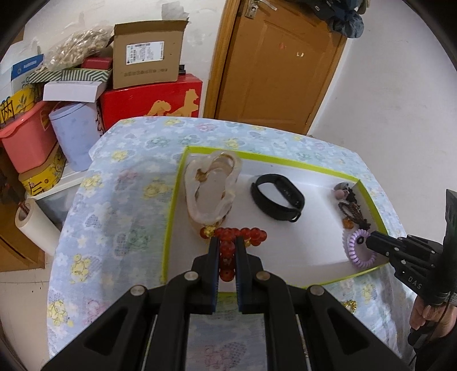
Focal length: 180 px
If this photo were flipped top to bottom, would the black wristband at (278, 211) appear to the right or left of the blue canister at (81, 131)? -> Right
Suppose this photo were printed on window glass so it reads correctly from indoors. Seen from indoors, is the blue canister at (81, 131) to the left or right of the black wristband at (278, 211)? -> Left
